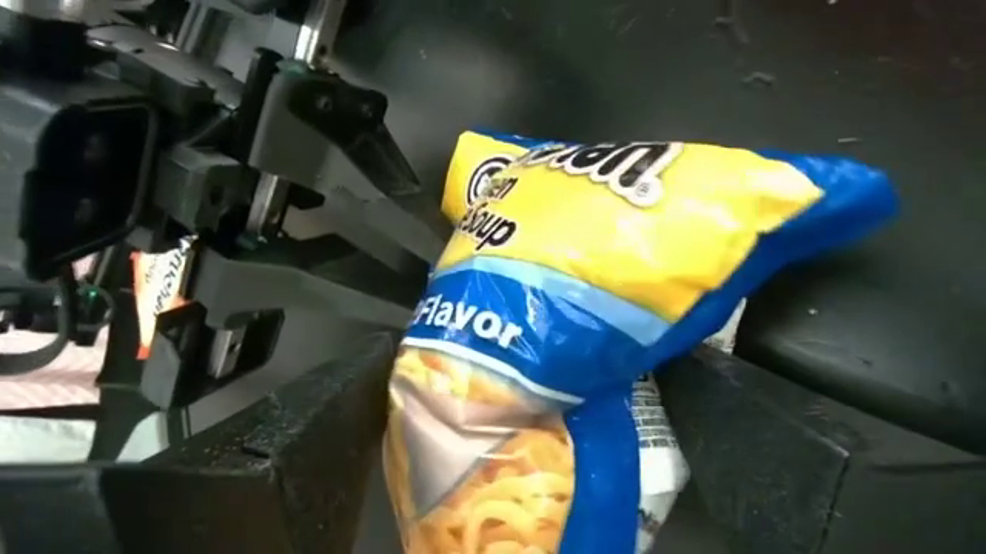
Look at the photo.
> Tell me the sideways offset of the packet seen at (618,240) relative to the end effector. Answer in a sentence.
Lining my fingers up with the packet seen at (618,240) takes a sideways move of 1.2 cm to the right.
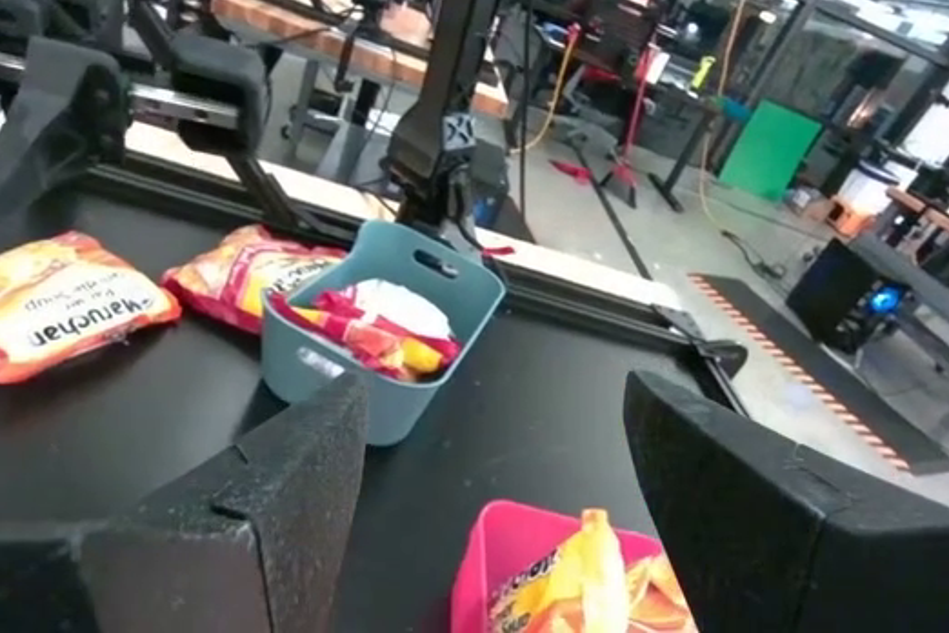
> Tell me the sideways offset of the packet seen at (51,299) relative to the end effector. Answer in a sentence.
Lining my fingers up with the packet seen at (51,299) takes a sideways move of 27.4 cm to the left.
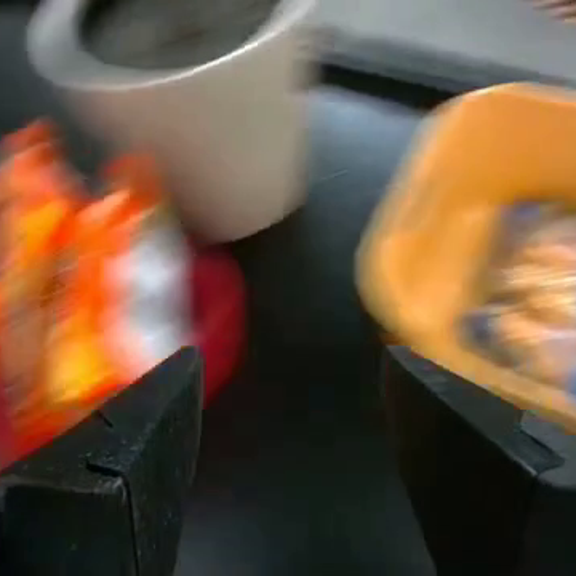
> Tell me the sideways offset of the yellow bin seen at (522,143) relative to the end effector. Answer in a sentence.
Lining my fingers up with the yellow bin seen at (522,143) takes a sideways move of 12.8 cm to the right.
